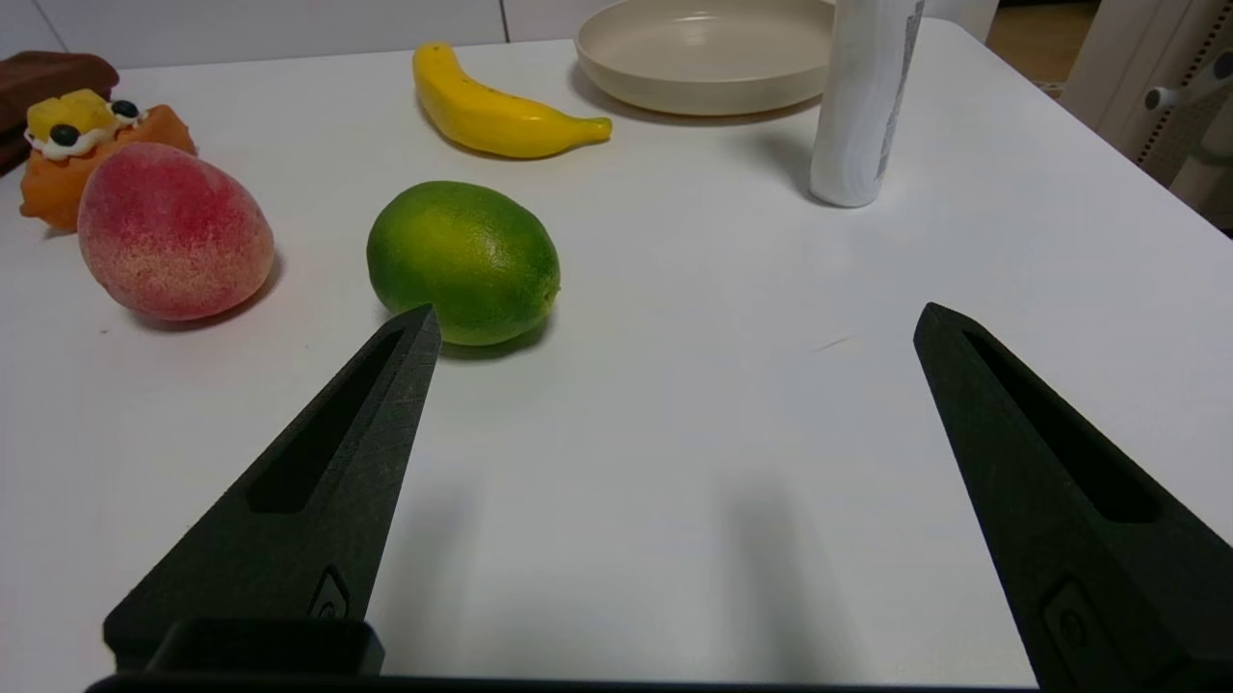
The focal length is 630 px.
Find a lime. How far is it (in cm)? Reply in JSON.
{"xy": [459, 246], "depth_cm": 22.9}
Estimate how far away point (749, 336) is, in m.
0.26
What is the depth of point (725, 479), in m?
0.21
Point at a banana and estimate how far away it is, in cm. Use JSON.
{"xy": [498, 123], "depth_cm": 38.3}
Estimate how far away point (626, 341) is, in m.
0.27
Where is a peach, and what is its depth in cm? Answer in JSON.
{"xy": [173, 229], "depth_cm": 25.7}
